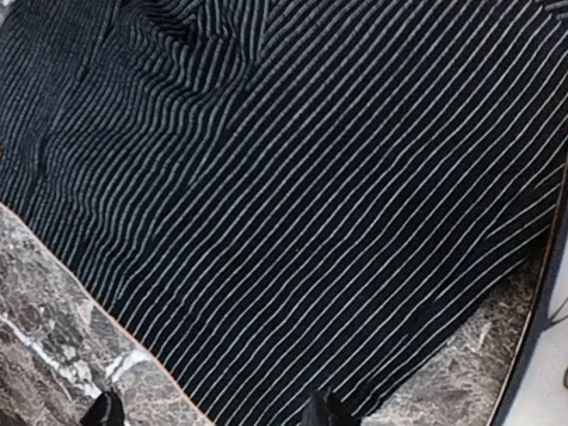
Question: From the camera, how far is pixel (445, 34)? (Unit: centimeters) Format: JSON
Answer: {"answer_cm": 18.1}

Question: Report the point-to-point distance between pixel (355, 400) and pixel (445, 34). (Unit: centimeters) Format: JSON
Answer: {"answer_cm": 15.1}

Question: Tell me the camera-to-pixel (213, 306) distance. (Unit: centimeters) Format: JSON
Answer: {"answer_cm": 20.6}

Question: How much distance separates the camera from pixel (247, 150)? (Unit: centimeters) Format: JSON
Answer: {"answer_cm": 20.5}

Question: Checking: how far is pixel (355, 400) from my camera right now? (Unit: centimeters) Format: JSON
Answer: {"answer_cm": 18.2}

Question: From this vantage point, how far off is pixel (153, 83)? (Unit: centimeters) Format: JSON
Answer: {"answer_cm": 22.0}

